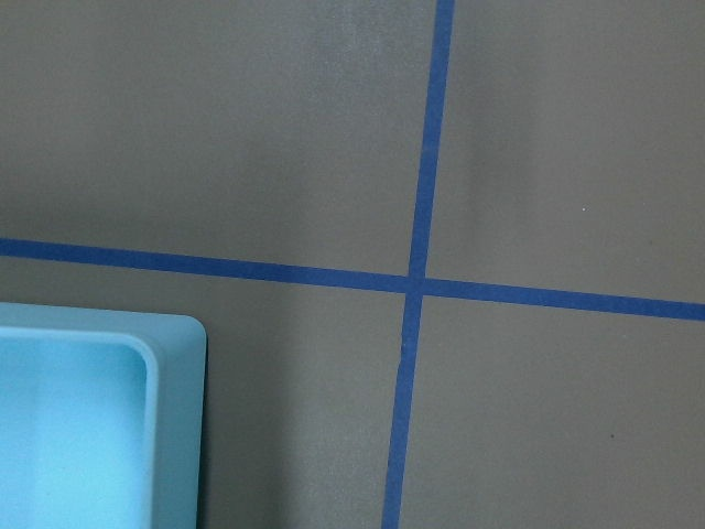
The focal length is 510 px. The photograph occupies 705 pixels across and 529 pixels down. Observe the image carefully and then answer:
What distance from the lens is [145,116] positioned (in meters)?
0.293

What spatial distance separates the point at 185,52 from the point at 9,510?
288mm

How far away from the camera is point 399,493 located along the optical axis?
0.999 ft

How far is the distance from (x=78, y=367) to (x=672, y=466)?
0.359m

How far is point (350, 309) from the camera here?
11.79 inches

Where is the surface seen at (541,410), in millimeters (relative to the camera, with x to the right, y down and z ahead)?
(113, 88, 304)

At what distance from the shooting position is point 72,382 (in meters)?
0.295

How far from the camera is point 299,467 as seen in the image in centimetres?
30.3

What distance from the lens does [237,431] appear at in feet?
0.988

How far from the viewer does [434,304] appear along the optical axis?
300 millimetres

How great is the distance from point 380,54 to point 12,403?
11.62 inches

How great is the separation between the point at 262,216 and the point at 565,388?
20.7 cm

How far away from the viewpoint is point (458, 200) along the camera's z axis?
0.298 metres

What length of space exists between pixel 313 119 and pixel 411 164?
2.47 inches

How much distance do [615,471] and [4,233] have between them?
38.8cm

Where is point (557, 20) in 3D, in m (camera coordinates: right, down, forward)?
(0.119, -0.141, 0.295)

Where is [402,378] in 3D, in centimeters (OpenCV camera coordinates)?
(3.0, 6.9, 30.2)

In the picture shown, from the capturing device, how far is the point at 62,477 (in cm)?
29.7
